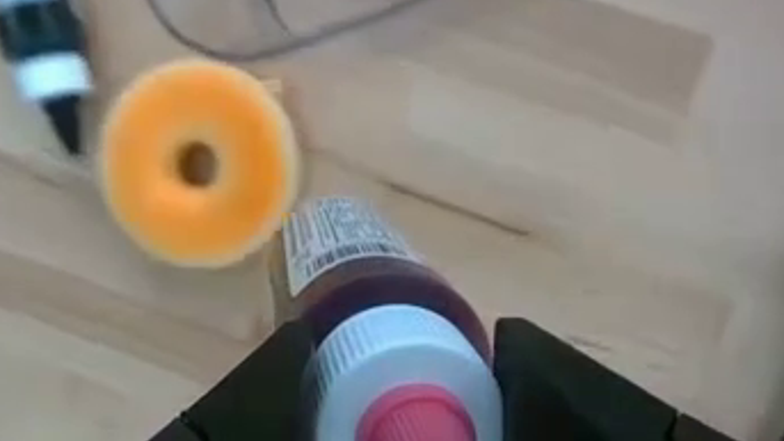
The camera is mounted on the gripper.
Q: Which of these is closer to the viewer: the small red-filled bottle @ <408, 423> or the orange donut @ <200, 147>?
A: The small red-filled bottle.
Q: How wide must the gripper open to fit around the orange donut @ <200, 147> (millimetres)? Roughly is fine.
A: 83 millimeters.
